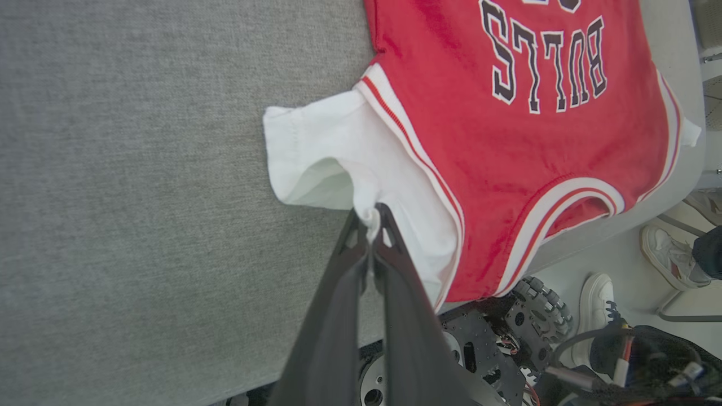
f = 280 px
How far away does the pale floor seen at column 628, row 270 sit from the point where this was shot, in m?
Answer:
Approximately 0.993 metres.
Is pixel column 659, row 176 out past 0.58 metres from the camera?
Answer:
Nope
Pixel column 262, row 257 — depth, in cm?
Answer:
Around 13.9 centimetres.
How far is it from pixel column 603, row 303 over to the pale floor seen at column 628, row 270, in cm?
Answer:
Roughly 32.4 centimetres.
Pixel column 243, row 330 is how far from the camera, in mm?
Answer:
141 millimetres, roughly.
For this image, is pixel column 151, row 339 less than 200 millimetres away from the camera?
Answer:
Yep
